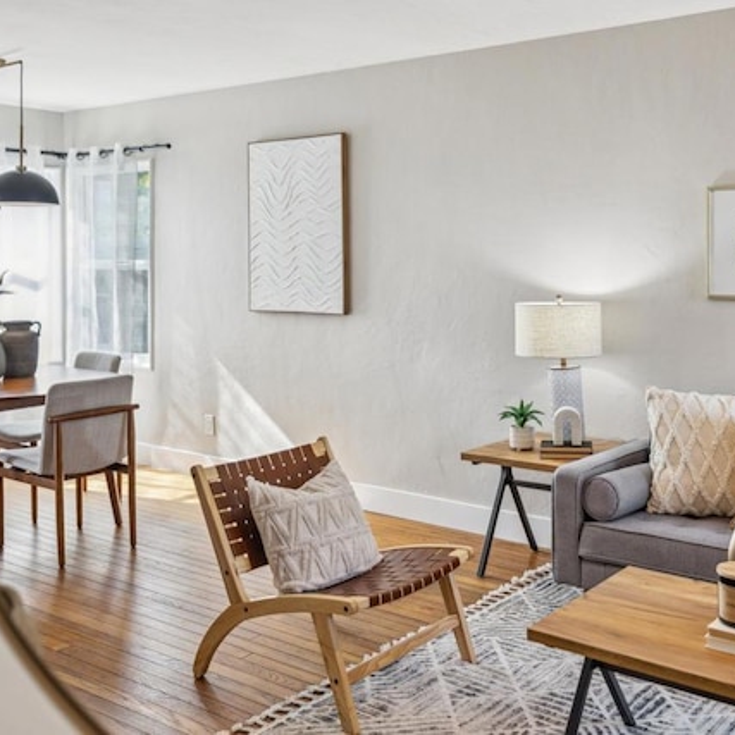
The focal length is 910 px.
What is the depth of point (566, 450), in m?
2.55
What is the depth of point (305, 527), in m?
1.89
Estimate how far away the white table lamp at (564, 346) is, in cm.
258.2
